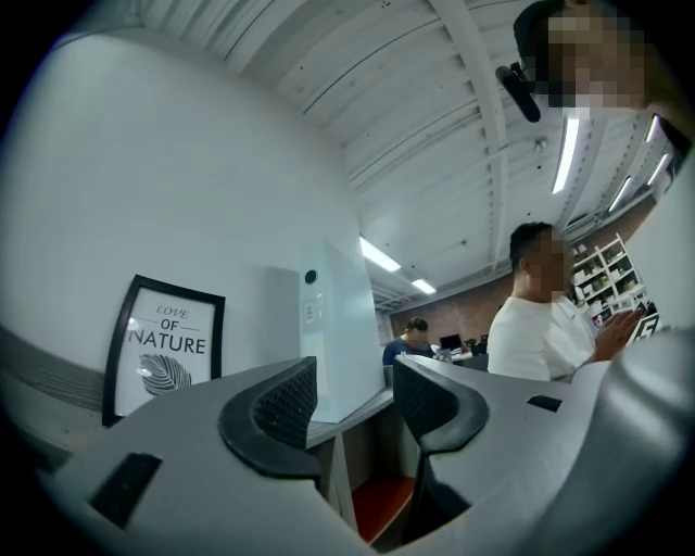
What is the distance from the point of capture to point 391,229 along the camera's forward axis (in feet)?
7.357

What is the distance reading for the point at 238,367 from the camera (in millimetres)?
218

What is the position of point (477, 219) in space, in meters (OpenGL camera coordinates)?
(2.033, 0.919, -2.155)

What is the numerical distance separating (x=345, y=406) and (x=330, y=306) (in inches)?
6.50

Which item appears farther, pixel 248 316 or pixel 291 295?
pixel 291 295

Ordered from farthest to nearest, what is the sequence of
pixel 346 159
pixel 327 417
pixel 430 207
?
pixel 430 207 > pixel 346 159 > pixel 327 417

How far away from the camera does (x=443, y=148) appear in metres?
1.213

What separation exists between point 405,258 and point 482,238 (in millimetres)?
1605

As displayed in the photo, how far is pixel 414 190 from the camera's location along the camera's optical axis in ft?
5.500

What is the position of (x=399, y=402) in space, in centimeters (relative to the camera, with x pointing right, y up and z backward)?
(2.8, -7.2, -7.9)

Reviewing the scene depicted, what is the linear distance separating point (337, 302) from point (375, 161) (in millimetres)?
1565

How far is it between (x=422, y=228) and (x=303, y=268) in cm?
240.2

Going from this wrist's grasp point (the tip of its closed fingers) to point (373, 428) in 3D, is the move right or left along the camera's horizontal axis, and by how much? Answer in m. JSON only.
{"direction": "right", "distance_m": 0.058}

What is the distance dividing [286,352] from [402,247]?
2638 millimetres

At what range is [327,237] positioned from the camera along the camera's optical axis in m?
0.548

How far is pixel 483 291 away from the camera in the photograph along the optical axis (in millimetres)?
3785

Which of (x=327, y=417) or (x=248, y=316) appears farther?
(x=248, y=316)

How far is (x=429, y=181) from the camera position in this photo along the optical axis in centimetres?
157.3

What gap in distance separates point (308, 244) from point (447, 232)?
2760mm

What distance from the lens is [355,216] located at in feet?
2.649

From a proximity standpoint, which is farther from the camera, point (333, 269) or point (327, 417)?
point (333, 269)

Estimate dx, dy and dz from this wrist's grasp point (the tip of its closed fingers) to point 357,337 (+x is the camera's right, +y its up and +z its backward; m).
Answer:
(0.009, -0.074, -0.227)

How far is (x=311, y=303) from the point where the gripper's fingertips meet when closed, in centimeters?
17.7

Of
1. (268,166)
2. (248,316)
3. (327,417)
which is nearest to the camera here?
(327,417)

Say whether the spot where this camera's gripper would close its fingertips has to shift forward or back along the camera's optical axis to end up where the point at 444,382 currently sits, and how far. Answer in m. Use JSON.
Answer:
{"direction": "back", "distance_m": 0.058}

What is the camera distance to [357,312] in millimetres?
370

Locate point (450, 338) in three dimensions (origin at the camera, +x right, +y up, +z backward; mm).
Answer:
(2690, -1636, -3856)
